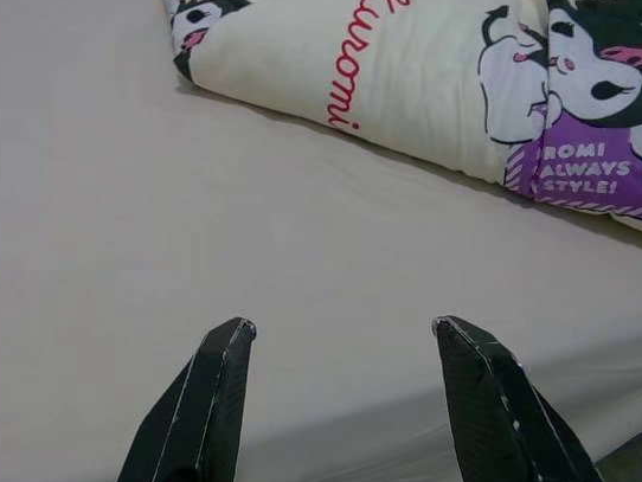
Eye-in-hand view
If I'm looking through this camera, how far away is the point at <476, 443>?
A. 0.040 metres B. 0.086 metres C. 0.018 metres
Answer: B
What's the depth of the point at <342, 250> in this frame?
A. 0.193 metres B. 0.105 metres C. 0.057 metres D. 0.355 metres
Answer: D
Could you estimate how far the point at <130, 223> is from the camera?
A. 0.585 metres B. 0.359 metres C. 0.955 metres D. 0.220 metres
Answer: B
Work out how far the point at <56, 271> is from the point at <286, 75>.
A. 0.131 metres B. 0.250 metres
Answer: B
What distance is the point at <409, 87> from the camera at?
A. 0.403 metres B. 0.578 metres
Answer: A
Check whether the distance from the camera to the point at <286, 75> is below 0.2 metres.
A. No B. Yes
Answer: A
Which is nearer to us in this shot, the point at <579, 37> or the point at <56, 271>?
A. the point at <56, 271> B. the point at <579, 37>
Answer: A
